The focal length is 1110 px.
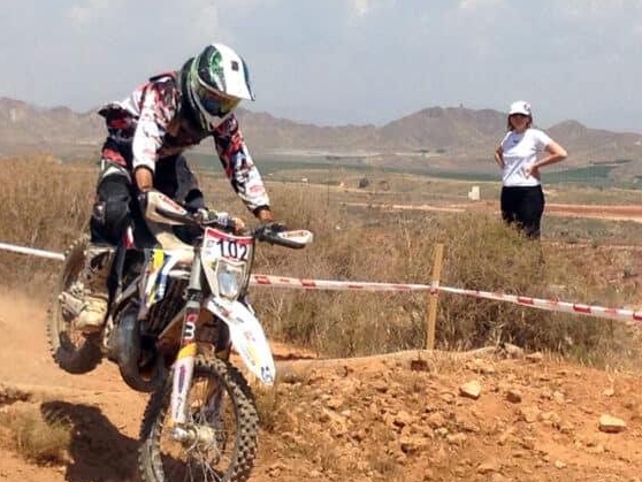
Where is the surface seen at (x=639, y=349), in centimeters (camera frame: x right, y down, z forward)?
(297, 101, 1045)

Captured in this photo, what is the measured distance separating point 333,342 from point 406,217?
3.80m

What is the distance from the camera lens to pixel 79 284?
7025 mm

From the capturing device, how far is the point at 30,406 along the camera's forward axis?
22.6 ft

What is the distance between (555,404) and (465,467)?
4.46 feet

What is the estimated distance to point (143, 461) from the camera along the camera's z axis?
5.94m

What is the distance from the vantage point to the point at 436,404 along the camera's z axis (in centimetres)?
773

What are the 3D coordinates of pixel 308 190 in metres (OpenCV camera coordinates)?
(-0.18, -0.75, 16.37)

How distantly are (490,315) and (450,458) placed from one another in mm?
3702

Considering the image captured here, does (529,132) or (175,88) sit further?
(529,132)

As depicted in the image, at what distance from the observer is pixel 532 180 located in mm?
10993

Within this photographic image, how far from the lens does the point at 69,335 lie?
7506 mm

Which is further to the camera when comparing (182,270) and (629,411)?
(629,411)

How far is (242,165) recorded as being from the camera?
22.0 ft

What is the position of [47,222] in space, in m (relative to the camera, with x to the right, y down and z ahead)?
(-3.70, -0.25, 14.84)

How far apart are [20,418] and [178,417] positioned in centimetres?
157

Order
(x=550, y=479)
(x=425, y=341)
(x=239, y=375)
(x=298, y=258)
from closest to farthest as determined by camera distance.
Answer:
(x=239, y=375), (x=550, y=479), (x=425, y=341), (x=298, y=258)

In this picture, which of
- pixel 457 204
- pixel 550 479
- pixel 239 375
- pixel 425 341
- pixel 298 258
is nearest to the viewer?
pixel 239 375

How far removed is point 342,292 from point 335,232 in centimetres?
286

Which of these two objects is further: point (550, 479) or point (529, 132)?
point (529, 132)

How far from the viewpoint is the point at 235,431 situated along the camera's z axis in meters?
5.58

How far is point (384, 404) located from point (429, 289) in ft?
7.91

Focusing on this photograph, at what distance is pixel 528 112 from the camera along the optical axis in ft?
37.0
